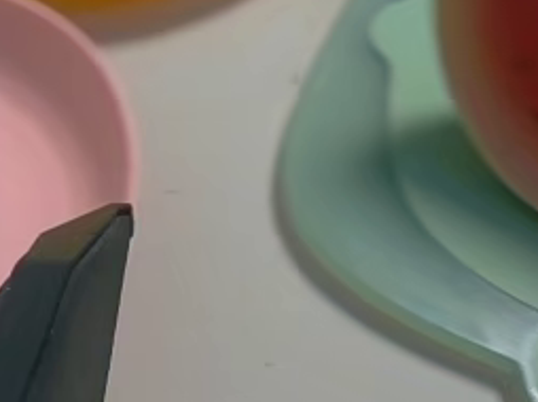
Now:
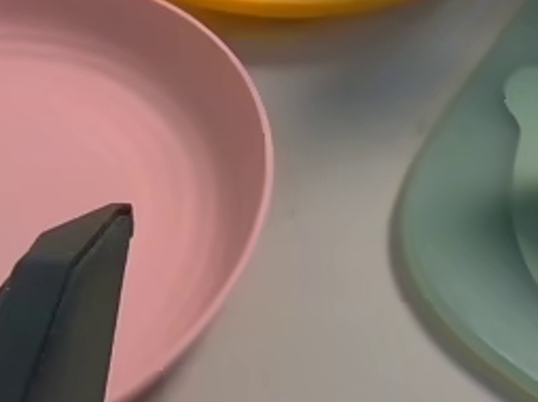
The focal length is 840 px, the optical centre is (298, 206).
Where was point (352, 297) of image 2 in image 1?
[241, 268]
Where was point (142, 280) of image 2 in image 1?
hidden
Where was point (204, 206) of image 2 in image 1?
[76, 200]
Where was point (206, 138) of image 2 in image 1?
[69, 128]
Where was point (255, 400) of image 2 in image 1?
[154, 393]
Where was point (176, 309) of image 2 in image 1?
hidden
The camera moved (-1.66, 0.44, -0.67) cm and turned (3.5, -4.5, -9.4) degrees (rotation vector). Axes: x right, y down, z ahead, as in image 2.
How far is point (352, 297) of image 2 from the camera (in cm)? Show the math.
In image 1: (241, 268)
Lens distortion: small
Corrected for the turn = (241, 268) rotated by (-3.5, 4.5, 9.4) degrees = (293, 315)
Parallax in x = 293 − 352 = -59 px
Pixels from centre = 293 − 298 = -5 px
Depth = (focal length × move right − pixels from centre × move ahead) ÷ parallax = (840 × (-1.66) − (-5) × (-0.67)) ÷ (-59) = (-1394.4 − 3.35) ÷ (-59) = -1397.75 ÷ (-59) = 23.7 cm
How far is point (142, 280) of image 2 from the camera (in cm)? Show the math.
In image 1: hidden, so can't triangulate
Depth ≈ 24.2 cm
